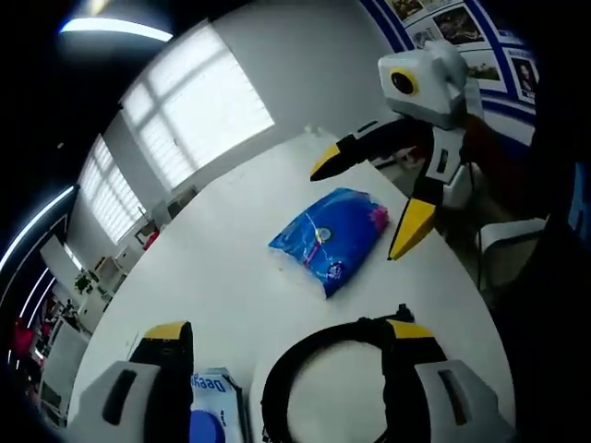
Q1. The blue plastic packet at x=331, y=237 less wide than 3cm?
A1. no

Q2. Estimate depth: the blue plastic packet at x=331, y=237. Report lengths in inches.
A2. 8.0

